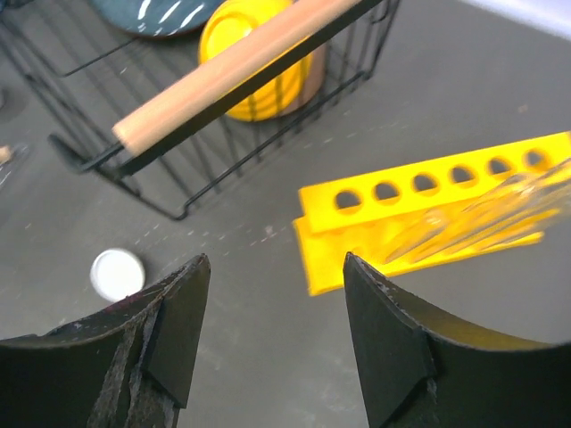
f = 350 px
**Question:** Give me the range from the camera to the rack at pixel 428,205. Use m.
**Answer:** 0.272

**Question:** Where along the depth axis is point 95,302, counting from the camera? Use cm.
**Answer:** 34.3

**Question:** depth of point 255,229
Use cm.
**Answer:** 36.2

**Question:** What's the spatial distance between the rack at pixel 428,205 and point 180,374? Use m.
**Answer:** 0.227

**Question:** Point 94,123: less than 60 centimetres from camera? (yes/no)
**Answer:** yes

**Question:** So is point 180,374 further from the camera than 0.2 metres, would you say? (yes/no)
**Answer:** no

